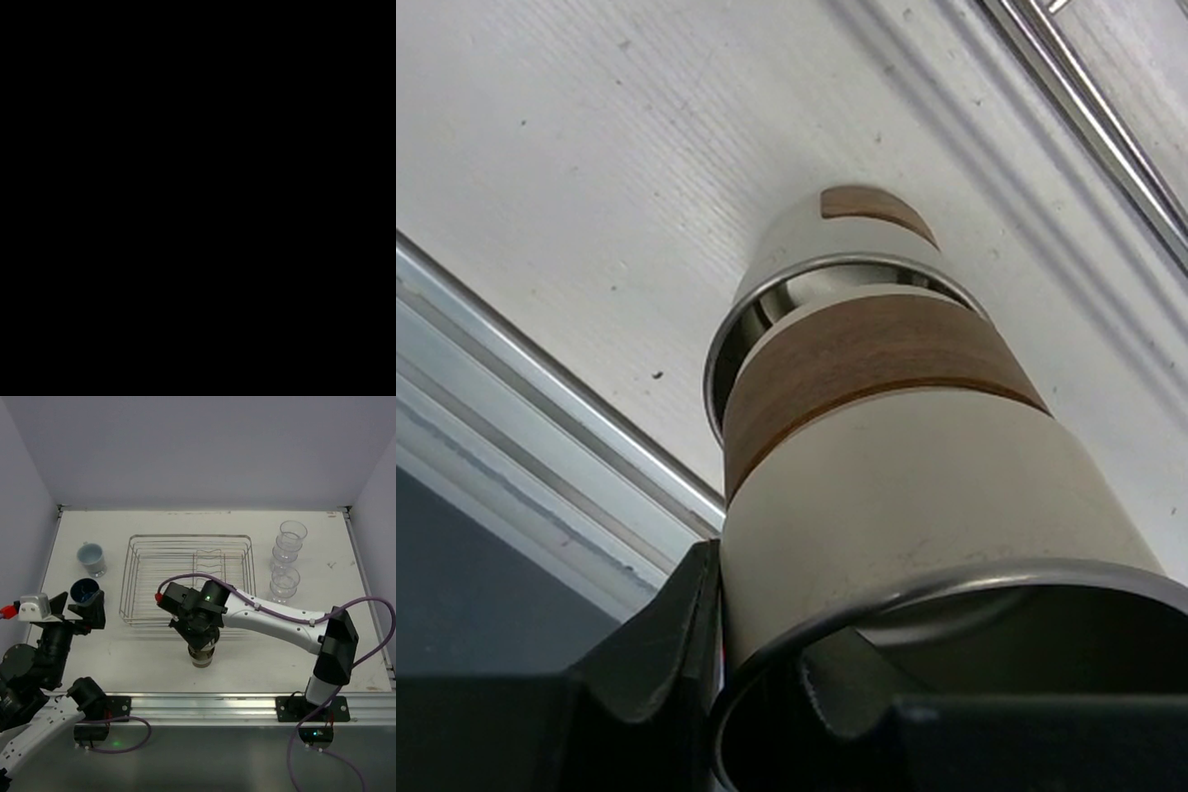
Out of the cup at (928,459) and the point at (1100,101), closest to the camera is the cup at (928,459).
From the lens, the point at (817,74) is about 0.22 metres away.
The vector from the cup at (928,459) to the point at (494,642) has a length of 0.35 metres.
